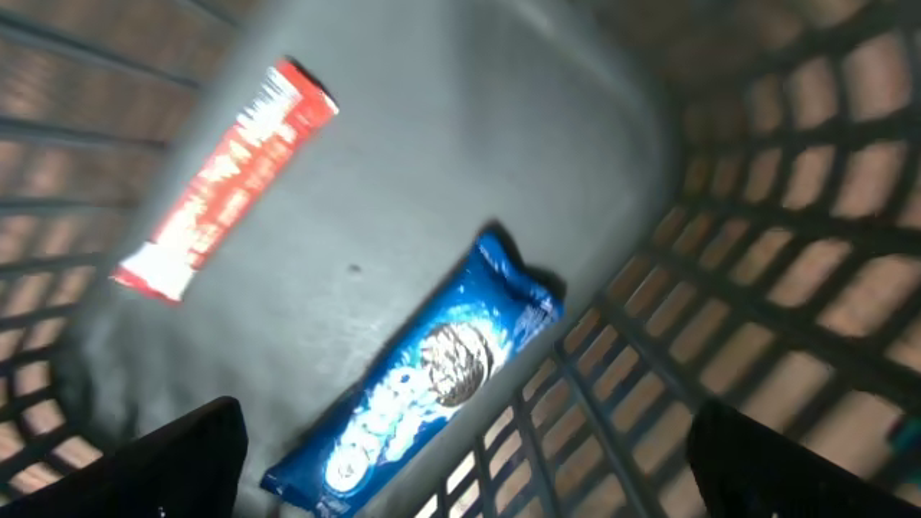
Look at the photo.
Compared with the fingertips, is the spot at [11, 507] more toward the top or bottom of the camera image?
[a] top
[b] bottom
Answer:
b
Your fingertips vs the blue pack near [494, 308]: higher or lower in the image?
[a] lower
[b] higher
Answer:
a
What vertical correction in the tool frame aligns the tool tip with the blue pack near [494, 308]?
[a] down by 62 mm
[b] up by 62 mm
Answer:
a
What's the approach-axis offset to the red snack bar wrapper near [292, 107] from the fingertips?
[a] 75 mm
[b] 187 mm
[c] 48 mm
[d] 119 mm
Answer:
b
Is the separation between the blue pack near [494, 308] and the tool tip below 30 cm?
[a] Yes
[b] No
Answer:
a
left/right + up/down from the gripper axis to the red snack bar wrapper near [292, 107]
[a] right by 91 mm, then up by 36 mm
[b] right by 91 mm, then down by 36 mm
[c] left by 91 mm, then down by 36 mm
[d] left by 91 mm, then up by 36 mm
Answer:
d
